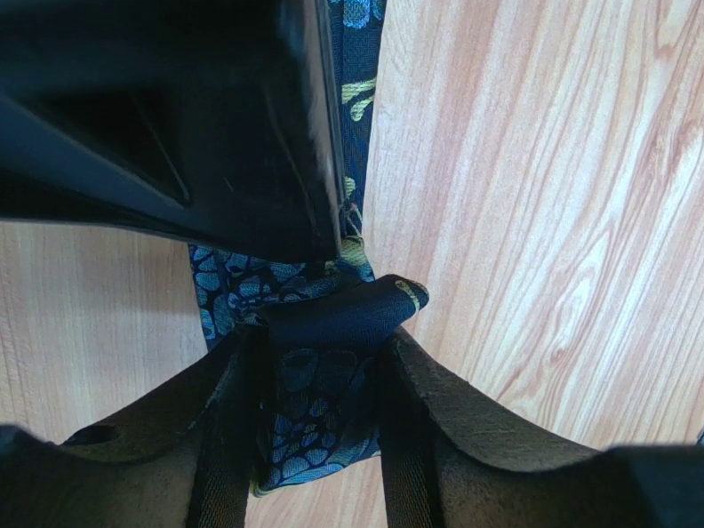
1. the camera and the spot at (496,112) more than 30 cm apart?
No.
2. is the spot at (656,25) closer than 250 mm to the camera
Yes.
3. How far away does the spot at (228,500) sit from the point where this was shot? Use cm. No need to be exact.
Close to 9 cm.
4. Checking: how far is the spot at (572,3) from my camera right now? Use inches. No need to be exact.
Around 5 in.
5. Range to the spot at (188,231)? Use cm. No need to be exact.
I'd say 10 cm.
